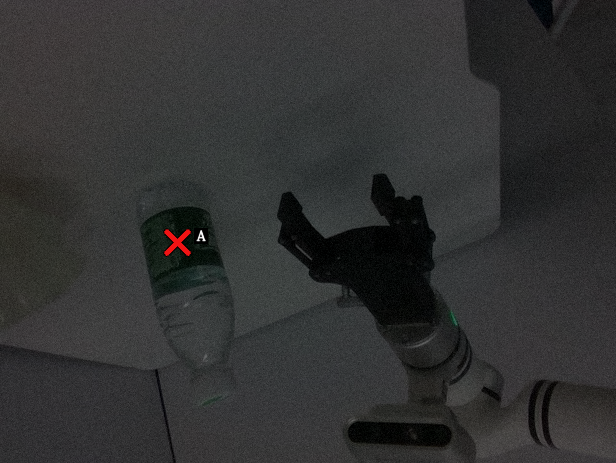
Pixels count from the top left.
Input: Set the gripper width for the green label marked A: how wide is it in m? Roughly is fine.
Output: 0.06 m
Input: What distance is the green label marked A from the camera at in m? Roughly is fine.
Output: 0.45 m
